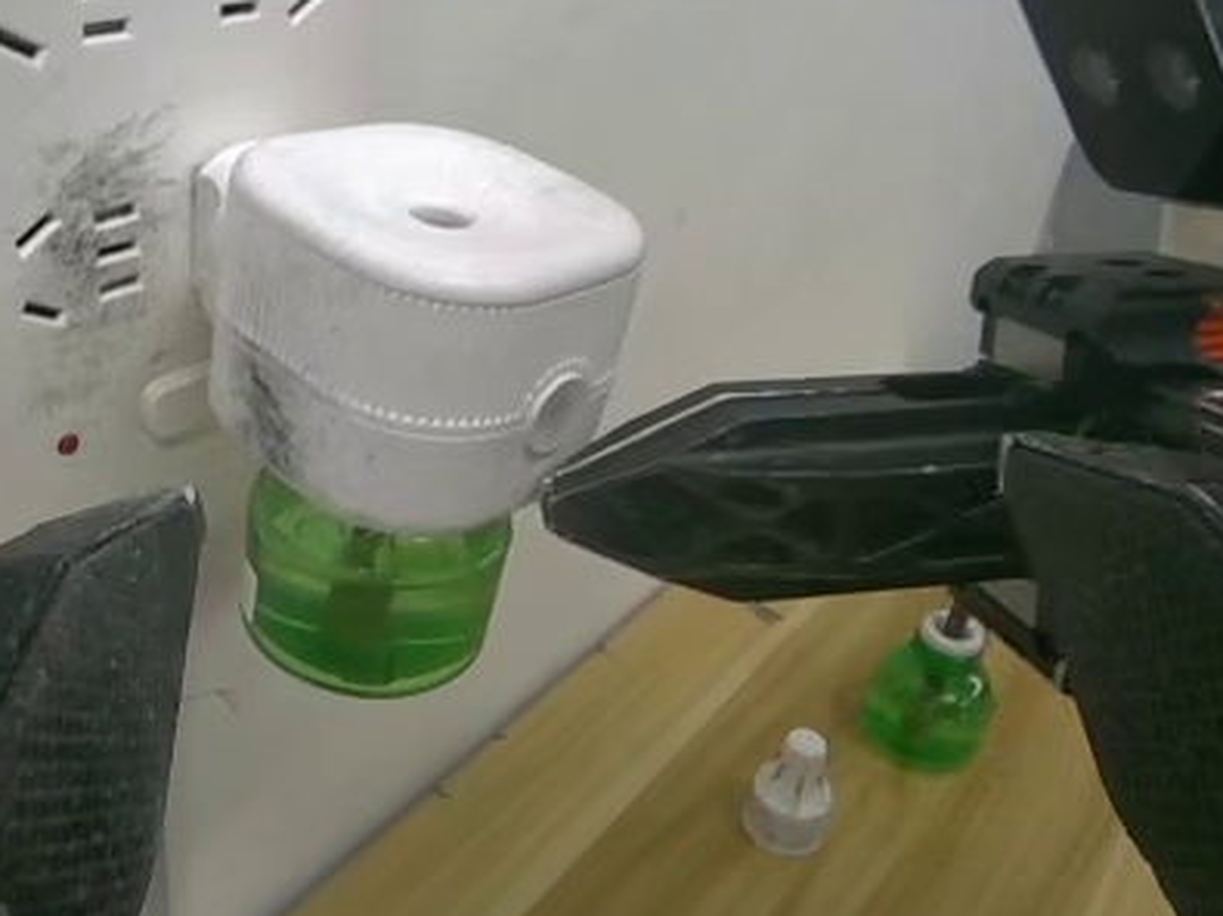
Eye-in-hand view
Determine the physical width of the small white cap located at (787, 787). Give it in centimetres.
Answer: 2.7 centimetres.
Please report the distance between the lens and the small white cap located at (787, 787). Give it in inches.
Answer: 16.1 inches.
